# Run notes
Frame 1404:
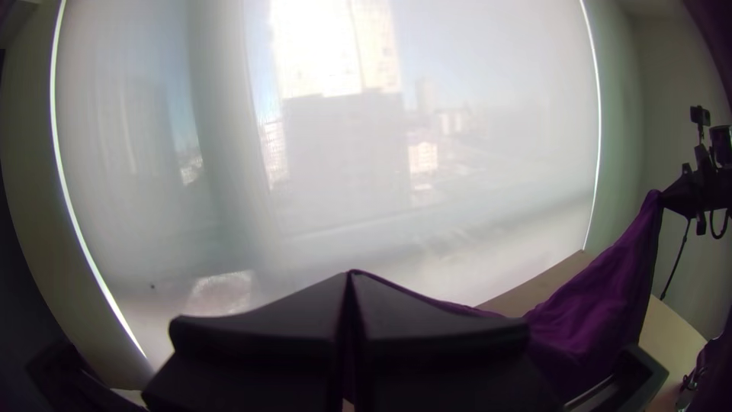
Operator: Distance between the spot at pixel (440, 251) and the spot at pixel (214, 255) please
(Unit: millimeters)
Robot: 570 millimeters.
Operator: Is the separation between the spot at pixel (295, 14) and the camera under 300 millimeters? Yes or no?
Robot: No.
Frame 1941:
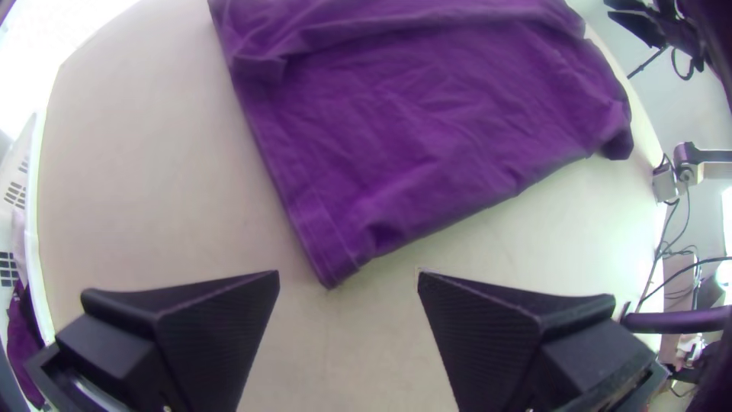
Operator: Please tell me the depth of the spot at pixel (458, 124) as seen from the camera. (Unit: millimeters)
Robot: 189 millimeters.
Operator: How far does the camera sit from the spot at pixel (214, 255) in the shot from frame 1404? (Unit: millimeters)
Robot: 553 millimeters.
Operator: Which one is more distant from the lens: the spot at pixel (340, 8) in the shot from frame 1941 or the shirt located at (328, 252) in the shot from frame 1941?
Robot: The spot at pixel (340, 8) in the shot from frame 1941.
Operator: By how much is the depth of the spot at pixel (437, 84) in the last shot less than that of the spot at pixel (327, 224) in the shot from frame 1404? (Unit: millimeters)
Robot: 390 millimeters.
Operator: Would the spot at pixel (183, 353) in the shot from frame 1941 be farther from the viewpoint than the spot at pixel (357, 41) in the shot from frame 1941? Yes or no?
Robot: No.
